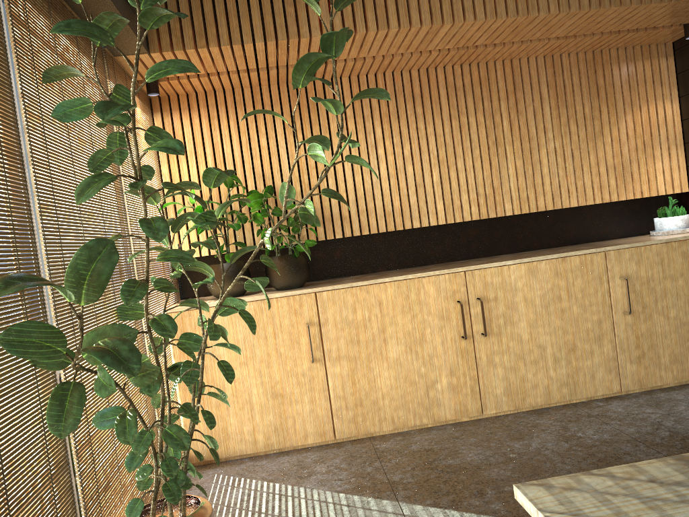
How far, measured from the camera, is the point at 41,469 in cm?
217

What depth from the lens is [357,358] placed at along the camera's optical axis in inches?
190

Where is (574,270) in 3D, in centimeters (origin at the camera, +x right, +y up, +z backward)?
(192, -10, -499)

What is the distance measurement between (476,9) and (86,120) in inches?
110

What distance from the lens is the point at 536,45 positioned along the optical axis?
518cm

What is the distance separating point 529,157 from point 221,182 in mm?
3367

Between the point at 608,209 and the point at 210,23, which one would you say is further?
the point at 608,209

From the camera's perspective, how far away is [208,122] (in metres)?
5.24

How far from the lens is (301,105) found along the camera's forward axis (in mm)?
5322

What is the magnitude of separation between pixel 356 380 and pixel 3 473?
316cm

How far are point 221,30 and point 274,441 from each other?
3112 mm

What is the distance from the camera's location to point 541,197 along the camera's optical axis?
5.57m

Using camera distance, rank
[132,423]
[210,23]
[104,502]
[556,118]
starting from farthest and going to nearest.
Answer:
[556,118] > [210,23] > [104,502] > [132,423]

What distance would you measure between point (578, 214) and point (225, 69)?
357 cm

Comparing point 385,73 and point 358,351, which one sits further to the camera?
point 385,73

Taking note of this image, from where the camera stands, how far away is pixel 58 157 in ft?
9.14

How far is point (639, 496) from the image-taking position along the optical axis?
1445 millimetres

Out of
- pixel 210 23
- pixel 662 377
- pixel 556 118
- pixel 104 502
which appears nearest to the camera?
pixel 104 502

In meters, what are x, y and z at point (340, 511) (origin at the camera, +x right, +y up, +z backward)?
(-0.02, -1.53, -3.62)

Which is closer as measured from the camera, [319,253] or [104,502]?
[104,502]

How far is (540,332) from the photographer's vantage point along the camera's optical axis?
16.3ft

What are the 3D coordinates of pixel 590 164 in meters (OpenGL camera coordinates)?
(2.32, 0.89, -5.63)

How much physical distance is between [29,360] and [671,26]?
5560mm
